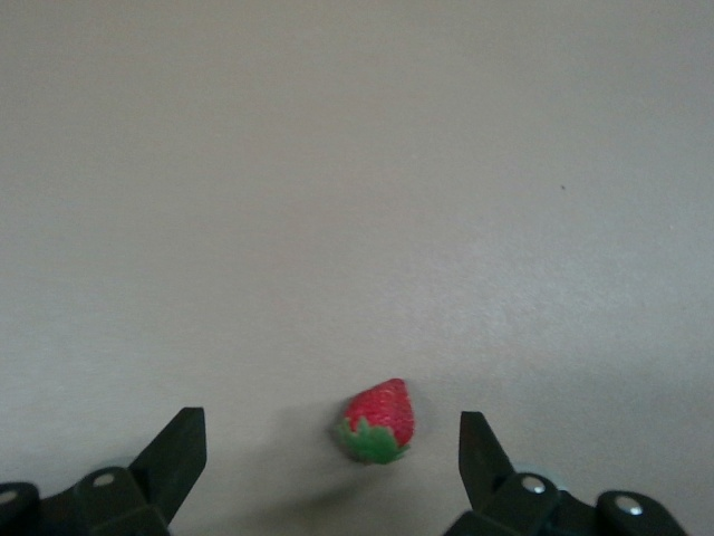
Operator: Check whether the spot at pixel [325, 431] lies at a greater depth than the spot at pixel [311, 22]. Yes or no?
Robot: no
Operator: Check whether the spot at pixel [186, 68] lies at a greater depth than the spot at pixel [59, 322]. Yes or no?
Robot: yes
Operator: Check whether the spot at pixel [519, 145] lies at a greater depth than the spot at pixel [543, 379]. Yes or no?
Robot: yes
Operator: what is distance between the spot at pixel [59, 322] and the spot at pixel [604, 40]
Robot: 34.2 centimeters
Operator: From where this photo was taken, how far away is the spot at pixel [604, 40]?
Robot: 26.8 centimeters
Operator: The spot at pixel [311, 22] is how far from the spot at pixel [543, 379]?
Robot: 23.3 centimeters
